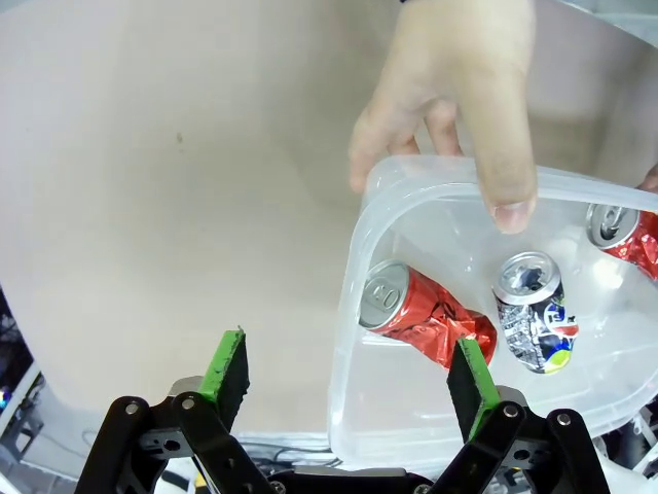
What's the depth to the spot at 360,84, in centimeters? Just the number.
30.3
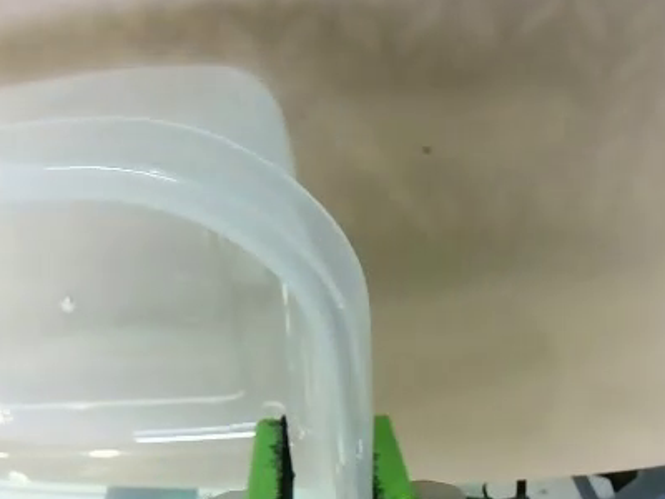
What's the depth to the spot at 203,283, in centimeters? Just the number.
20.5
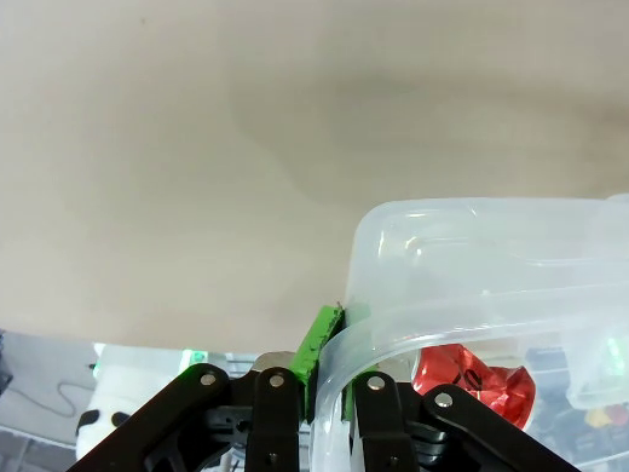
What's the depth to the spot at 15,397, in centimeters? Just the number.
227.9
